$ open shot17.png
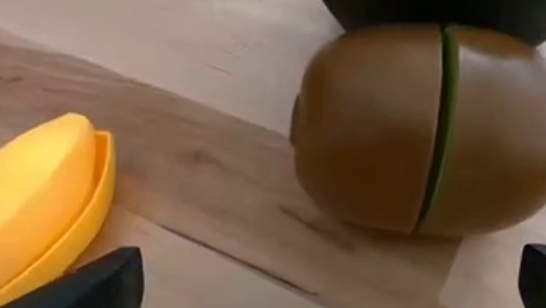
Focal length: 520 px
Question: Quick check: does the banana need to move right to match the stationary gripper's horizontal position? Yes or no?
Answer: yes

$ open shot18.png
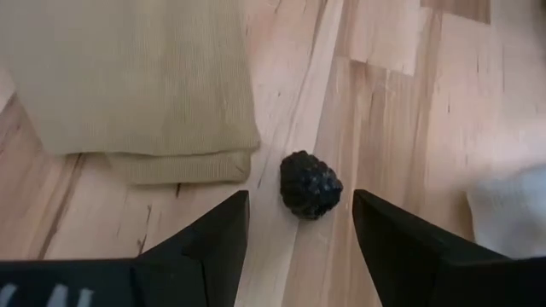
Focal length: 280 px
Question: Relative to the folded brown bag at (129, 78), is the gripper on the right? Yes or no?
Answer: yes

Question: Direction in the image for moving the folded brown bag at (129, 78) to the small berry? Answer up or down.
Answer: down

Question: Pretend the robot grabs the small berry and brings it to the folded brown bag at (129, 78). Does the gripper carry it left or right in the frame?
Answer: left

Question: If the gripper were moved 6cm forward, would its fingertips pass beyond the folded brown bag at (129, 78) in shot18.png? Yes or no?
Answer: yes

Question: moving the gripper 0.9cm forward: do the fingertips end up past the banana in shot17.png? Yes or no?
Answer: no

